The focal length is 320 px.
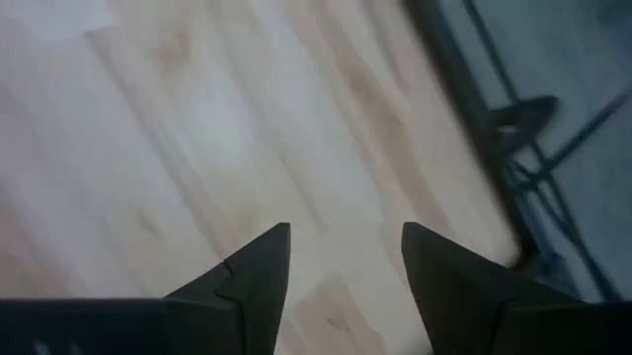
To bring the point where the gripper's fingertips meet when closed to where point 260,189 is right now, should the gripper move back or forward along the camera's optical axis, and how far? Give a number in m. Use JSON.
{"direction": "forward", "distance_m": 0.113}

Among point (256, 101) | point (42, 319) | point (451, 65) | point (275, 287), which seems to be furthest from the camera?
point (451, 65)

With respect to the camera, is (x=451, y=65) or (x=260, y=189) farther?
(x=451, y=65)

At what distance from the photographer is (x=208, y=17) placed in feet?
0.721

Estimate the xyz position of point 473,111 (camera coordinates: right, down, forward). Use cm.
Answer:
(14.5, -6.3, 29.6)

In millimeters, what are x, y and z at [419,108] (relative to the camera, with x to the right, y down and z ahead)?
(92, -63, 288)

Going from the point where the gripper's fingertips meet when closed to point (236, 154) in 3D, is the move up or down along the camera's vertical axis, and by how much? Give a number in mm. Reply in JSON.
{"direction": "up", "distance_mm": 35}

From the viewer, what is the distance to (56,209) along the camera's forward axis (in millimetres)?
175

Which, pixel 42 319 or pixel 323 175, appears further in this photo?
pixel 323 175

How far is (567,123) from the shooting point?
1646 mm

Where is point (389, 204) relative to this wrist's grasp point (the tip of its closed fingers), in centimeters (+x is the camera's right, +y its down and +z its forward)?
(4.9, 0.3, 15.6)

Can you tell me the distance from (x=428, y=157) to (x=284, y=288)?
22.7 cm

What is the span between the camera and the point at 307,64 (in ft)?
0.811

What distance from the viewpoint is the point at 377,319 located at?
0.249m

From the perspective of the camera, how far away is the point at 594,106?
175.3 centimetres

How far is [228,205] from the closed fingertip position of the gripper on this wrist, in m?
0.124

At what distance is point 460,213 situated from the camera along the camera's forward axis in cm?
29.6

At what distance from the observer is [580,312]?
0.139 feet

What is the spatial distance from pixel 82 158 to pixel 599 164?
241.2 cm

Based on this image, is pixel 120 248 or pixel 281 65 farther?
pixel 281 65

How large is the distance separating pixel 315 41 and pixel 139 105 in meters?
0.137

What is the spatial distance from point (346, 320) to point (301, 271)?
0.173 feet

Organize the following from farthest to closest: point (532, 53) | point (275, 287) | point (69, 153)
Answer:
point (532, 53) > point (69, 153) > point (275, 287)

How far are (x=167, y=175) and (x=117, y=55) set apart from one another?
79mm

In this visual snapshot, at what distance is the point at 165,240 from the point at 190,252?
0.66 inches

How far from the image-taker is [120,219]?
7.34 inches

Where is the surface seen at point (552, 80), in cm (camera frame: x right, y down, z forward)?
(120.6, -50.7, 162.4)
